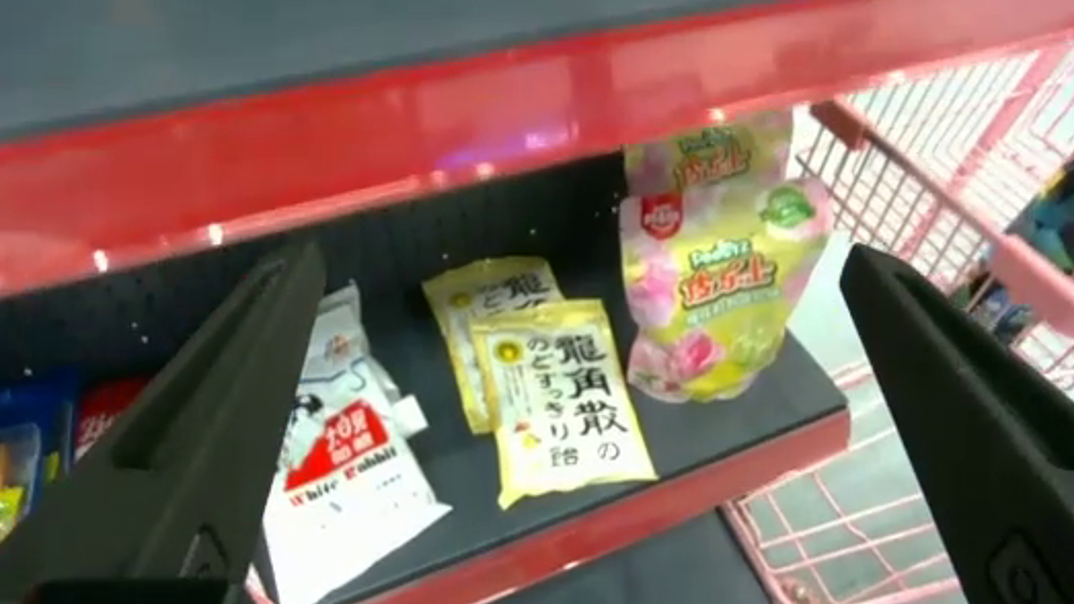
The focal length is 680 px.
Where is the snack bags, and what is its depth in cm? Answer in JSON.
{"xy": [559, 387], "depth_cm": 59.5}
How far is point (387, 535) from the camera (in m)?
0.52
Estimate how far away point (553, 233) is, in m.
0.72
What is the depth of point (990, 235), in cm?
45.8
